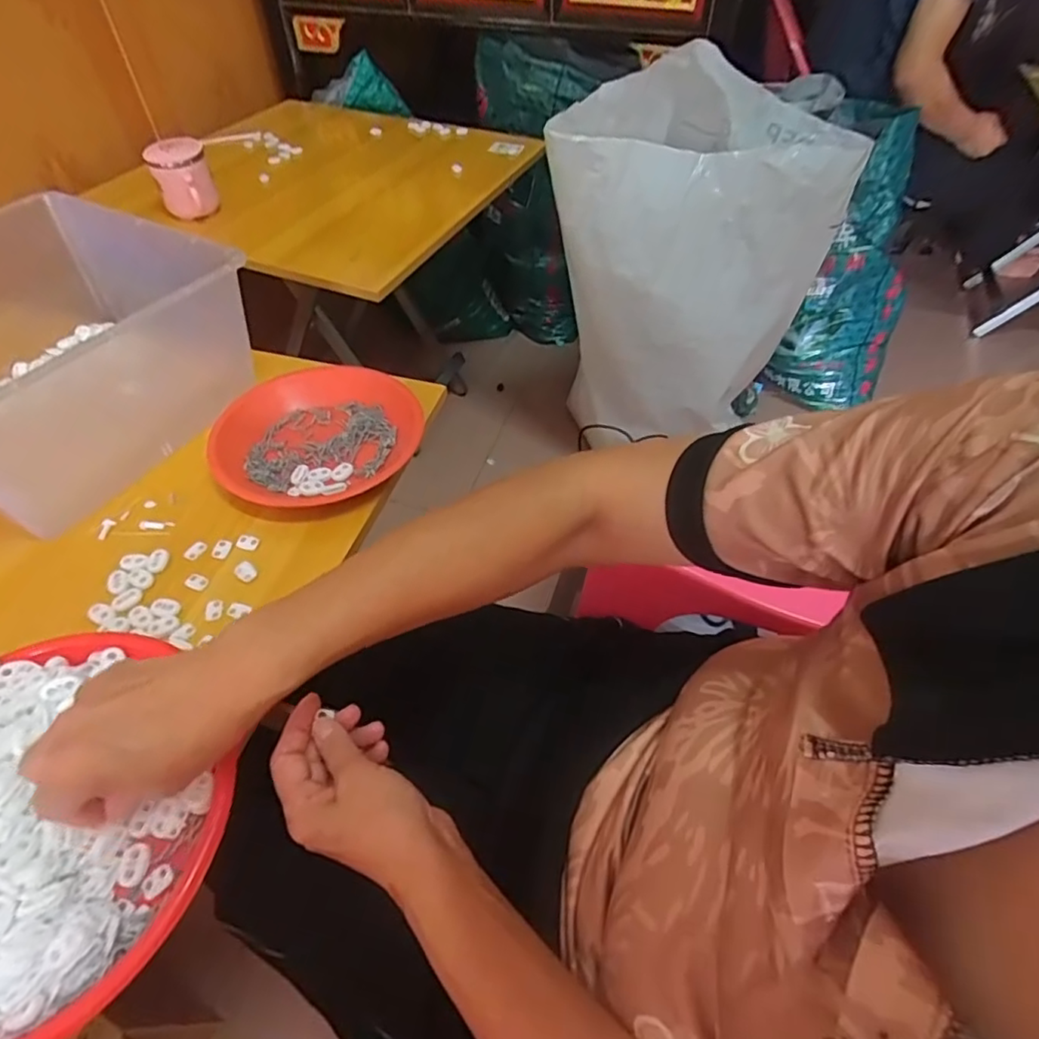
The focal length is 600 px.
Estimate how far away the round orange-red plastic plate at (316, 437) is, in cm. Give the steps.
Edge pixels: (209, 468), (421, 407)
Actual span ≈ 21.4 cm
Span in pixels = √((421 - 209)² + (468 - 407)²) = 221 px
Distance = focal length × actual span / span in pixels = 600 × 21.4 / 221 = 58.1 cm
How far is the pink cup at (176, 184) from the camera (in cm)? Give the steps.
Edge pixels: (169, 138), (195, 220)
Actual span ≈ 12.8 cm
Span in pixels = √((195 - 169)² + (220 - 138)²) = 86 px
Distance = focal length × actual span / span in pixels = 600 × 12.8 / 86 = 89.3 cm
